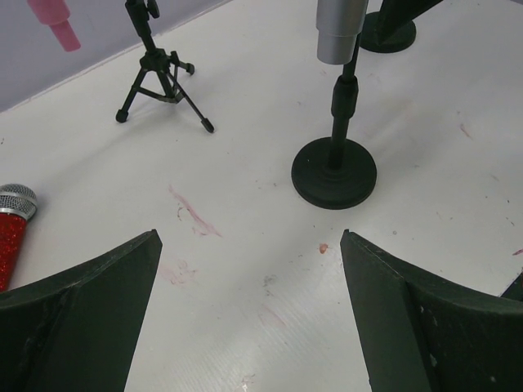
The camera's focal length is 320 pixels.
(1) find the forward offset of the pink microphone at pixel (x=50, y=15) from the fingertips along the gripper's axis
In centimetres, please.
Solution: Estimated 26.9 centimetres.
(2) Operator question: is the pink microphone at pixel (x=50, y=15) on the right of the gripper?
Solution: Nope
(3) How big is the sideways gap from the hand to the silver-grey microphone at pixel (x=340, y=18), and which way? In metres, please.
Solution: It's 0.054 metres to the right.
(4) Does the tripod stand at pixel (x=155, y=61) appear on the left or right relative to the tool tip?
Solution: Left, no doubt.
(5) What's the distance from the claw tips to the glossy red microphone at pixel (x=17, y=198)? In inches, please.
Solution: The fingertips are 15.6 inches from the glossy red microphone at pixel (x=17, y=198).
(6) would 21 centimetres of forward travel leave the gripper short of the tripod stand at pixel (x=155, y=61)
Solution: Yep
